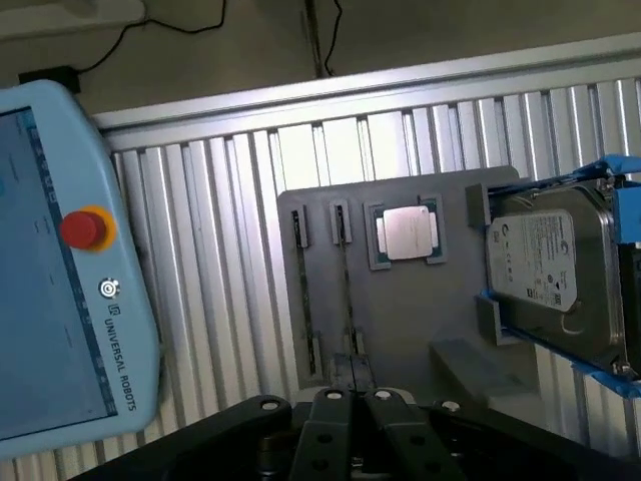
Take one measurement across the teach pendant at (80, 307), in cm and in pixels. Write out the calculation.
Actual size ≈ 27.7 cm
Opposite edges: (80, 107), (80, 443)
Size in pixels = 443 - 107 = 336 px
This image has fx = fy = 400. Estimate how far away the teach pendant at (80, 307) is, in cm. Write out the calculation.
Distance from the camera = focal length · actual size / size in pixels = 400 · 27.7 / 336 = 33.0 cm
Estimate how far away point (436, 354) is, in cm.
32.1
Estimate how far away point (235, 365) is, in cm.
35.1
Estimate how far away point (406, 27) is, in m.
1.14
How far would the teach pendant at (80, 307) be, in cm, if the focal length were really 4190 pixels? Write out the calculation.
Distance from the camera = focal length · actual size / size in pixels = 4190 · 27.7 / 336 = 345.4 cm
